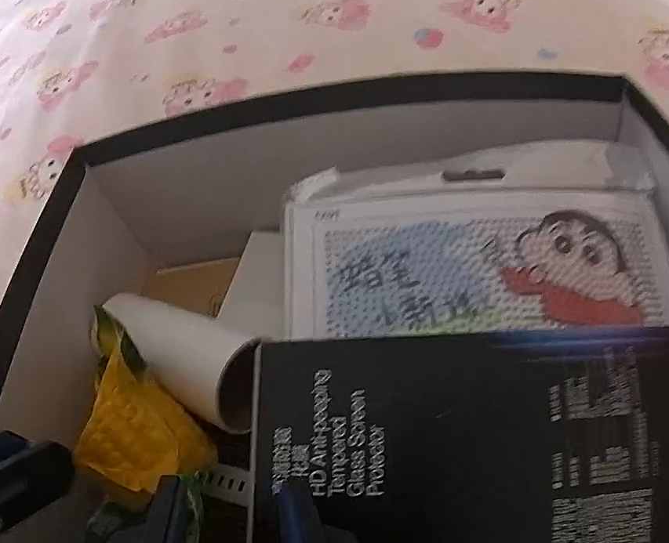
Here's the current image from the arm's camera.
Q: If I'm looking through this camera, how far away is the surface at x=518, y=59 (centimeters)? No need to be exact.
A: around 35 cm
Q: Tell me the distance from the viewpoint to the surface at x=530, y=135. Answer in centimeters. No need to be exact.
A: around 22 cm
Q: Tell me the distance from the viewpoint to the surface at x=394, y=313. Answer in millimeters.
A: around 178 mm
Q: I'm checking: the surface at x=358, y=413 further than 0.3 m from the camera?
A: no
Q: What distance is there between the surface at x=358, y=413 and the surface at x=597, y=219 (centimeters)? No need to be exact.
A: around 13 cm
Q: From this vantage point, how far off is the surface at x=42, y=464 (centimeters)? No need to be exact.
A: around 11 cm
